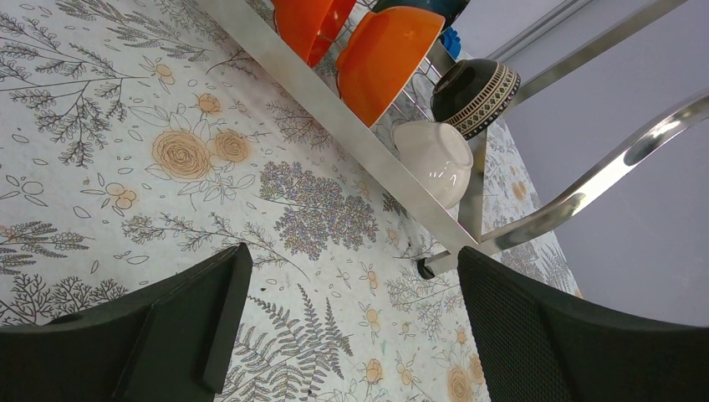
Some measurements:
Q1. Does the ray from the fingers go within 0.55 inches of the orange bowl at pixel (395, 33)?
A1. no

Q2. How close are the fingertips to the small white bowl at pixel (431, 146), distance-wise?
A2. approx. 8 inches

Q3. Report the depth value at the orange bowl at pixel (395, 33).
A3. approx. 11 inches

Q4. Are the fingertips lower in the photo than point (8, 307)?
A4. no

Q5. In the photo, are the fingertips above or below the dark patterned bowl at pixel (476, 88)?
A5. below

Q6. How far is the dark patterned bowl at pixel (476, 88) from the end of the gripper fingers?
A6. approx. 13 inches

